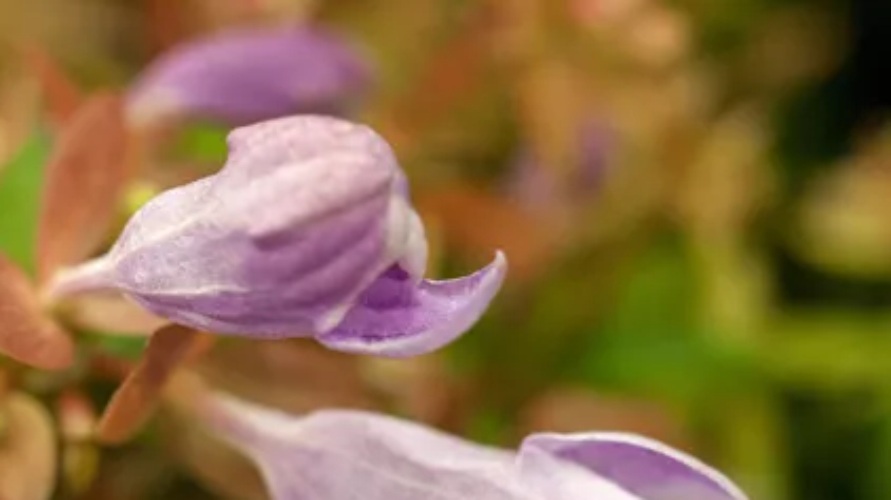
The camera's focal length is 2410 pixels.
Question: The tubular flower located at column 292, row 247 to the small leaf located at column 83, row 184, how far?
Answer: 2.5cm

Question: The green leaf located at column 17, row 203 to the surface at column 693, row 157, how far?
Answer: 7.0cm

Question: The surface at column 754, row 401 to the surface at column 290, row 205, how far?
Answer: 8.0cm

